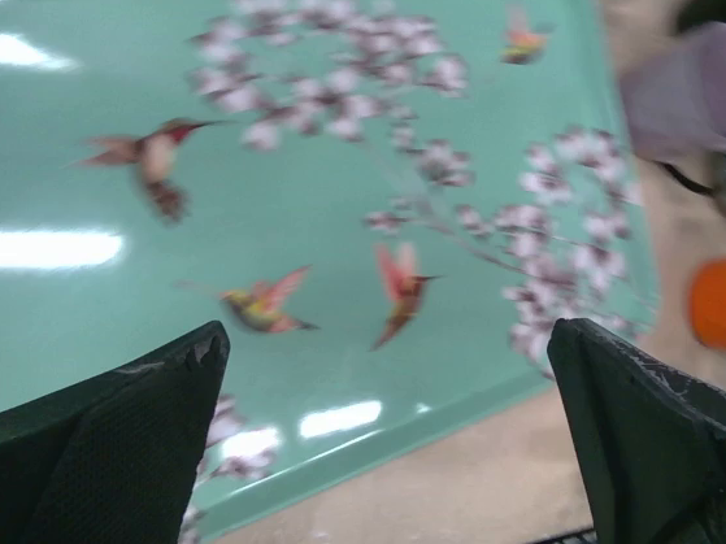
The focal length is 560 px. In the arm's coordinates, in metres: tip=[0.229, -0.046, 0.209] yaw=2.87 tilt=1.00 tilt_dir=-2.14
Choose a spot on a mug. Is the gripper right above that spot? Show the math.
Mug: at (695, 92)
Spot straight below the gripper: (272, 311)
Gap right in the picture ≈ 0.267 m
Gap up in the picture ≈ 0.150 m
Picture right, in the arm's axes = (cos(yaw), sin(yaw)) = (cos(2.87), sin(2.87)) = (-0.963, 0.268)
Picture up, in the arm's axes = (-sin(yaw), cos(yaw)) = (-0.268, -0.963)
Move = gap right · picture right + gap up · picture up = 0.267 · (-0.963, 0.268) + 0.150 · (-0.268, -0.963) = (-0.297, -0.073) m
Target = tip + move = (0.229, -0.046) + (-0.297, -0.073) = (-0.068, -0.119) m
Length of the move = √((-0.297)² + (-0.073)²) = 0.306 m
Lined up (within 0.02 m)? 0.306 ≥ 0.02, so no
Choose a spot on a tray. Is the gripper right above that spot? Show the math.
Tray: at (416, 157)
Spot straight below the gripper: (272, 311)
Gap right in the picture ≈ 0.089 m
Gap up in the picture ≈ 0.101 m
Picture right, in the arm's axes = (cos(yaw), sin(yaw)) = (cos(2.87), sin(2.87)) = (-0.963, 0.268)
Picture up, in the arm's axes = (-sin(yaw), cos(yaw)) = (-0.268, -0.963)
Move = gap right · picture right + gap up · picture up = 0.089 · (-0.963, 0.268) + 0.101 · (-0.268, -0.963) = (-0.113, -0.073) m
Target = tip + move = (0.229, -0.046) + (-0.113, -0.073) = (0.116, -0.119) m
Length of the move = √((-0.113)² + (-0.073)²) = 0.135 m
Lined up (within 0.02 m)? 0.135 ≥ 0.02, so no
